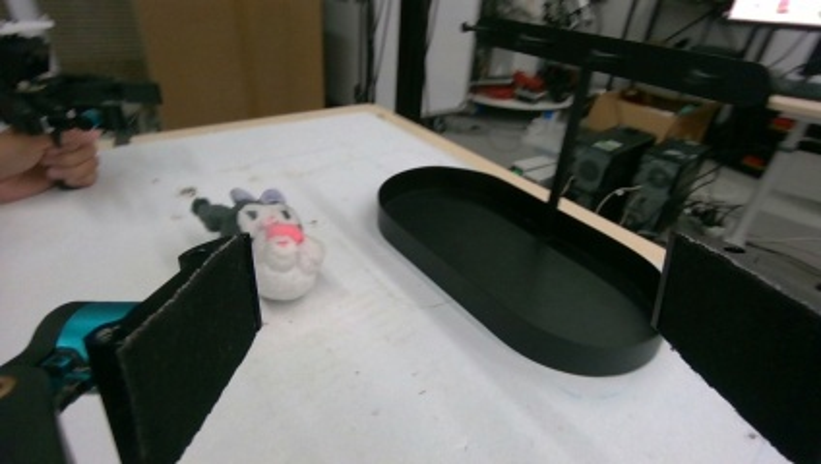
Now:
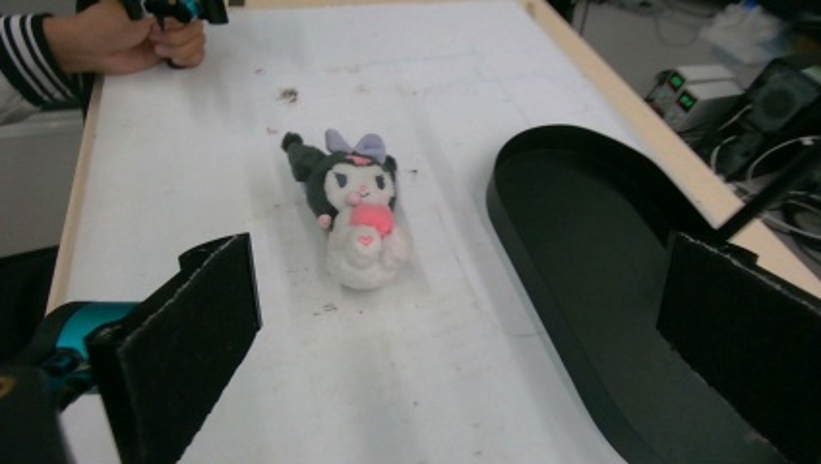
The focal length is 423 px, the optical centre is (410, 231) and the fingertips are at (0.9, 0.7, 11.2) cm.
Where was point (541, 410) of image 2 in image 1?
[465, 350]
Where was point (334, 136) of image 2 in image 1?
[238, 192]
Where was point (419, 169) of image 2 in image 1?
[317, 219]
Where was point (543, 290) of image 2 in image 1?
[446, 268]
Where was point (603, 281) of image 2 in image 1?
[487, 258]
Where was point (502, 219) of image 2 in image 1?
[396, 231]
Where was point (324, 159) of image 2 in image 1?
[232, 209]
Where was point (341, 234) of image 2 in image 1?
[259, 250]
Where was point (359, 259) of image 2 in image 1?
[279, 261]
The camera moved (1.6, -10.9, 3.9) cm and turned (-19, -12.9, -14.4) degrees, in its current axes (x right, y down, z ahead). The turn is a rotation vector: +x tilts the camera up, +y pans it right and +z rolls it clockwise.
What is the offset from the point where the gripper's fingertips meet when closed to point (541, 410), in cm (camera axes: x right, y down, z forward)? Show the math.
Match in image 1: (465, 350)
Lens distortion: small
Without the rotation = (465, 350) rotated by (19, 12.9, 14.4) degrees = (547, 232)
Disparity in y = 232 - 410 = -178 px
Pixels from centre = 232 - 231 = 1 px
Depth = (focal length * move down - pixels from centre * move ahead) / disparity = (423 * (-10.9) - 1 * 3.9) / (-178) = (-4610.7 - 3.9) / (-178) = -4614.6 / (-178) = 25.9 cm
Right of the camera ~ 8.1 cm
Down from the camera ~ 11.1 cm
Offset = (right, down, depth) - fingertips = (8.1, 11.1, 25.9) - (0.9, 0.7, 11.2) = (7.2, 10.4, 14.7) cm
Would the fingertips close on that exact spot? no
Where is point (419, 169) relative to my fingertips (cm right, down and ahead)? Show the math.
Match in image 1: (317, 219)
Lens distortion: small
Without the rotation = (317, 219) rotated by (19, 12.9, 14.4) degrees = (435, 62)
Disparity in y = 62 - 169 = -107 px
Pixels from centre = 62 - 231 = -169 px
Depth = (focal length * move down - pixels from centre * move ahead) / disparity = (423 * (-10.9) - (-169) * 3.9) / (-107) = (-4610.7 - (-659.1)) / (-107) = -3951.6 / (-107) = 36.9 cm
Right of the camera = (x - centre x) * depth / focal length = (419 - 410) * 36.9 / 423 = 0.8 cm
Down from the camera = (y - centre y) * depth / focal length = (169 - 231) * 36.9 / 423 = -5.4 cm
Offset = (right, down, depth) - fingertips = (0.8, -5.4, 36.9) - (0.9, 0.7, 11.2) = (-0.1, -6.1, 25.7) cm
Would the fingertips close on that exact spot? no
